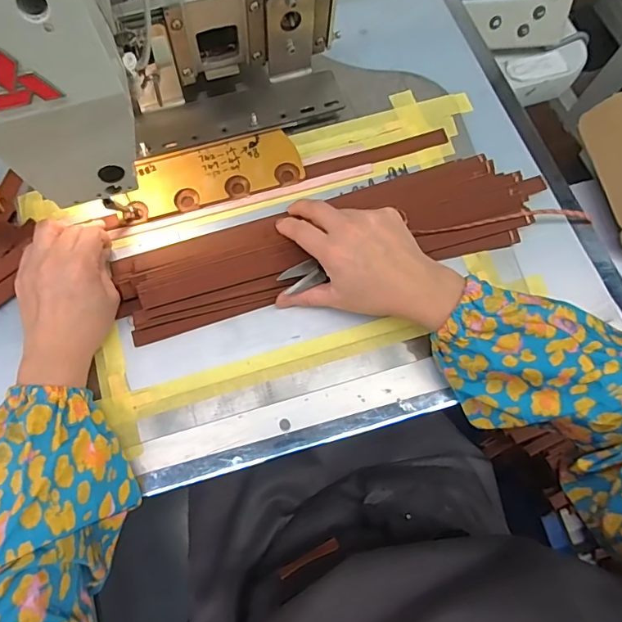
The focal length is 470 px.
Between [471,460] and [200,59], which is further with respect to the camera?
[471,460]

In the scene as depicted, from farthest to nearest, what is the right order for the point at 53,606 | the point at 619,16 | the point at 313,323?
the point at 619,16 → the point at 313,323 → the point at 53,606

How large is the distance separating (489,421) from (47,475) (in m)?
0.337

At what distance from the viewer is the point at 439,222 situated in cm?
43.3

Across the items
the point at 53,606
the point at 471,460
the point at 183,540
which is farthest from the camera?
the point at 183,540

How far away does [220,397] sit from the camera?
1.272 feet

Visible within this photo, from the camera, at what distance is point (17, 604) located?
27.3 centimetres

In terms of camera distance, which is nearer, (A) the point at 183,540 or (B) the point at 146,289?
(B) the point at 146,289

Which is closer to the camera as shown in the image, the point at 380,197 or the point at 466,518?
the point at 380,197

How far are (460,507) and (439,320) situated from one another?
299 mm

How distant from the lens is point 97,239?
376 millimetres

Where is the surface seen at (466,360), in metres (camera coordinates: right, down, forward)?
(0.116, 0.038, 0.369)

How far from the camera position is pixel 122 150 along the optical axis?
31.1 centimetres

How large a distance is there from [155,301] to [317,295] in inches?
5.47

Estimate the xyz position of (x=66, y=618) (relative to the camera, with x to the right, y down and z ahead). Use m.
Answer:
(-0.159, 0.199, 0.292)

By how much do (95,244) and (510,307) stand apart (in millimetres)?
328

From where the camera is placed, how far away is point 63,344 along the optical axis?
34.6cm

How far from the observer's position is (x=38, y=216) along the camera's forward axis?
0.429 meters

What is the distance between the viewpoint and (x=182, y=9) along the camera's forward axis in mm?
387

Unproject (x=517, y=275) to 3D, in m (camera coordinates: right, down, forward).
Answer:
(0.184, -0.032, 0.445)

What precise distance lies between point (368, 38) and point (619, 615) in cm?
54.3

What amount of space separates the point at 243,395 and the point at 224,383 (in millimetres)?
19

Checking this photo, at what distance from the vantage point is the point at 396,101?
0.496 meters
